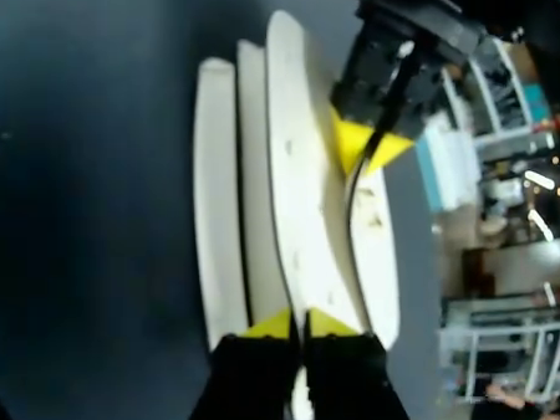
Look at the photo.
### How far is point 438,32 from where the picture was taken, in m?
0.087

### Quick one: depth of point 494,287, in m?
3.519

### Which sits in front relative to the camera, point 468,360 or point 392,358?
point 392,358

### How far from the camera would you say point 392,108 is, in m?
0.127

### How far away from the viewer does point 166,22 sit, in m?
0.130

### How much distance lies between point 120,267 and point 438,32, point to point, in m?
0.183

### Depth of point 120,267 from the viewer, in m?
0.103

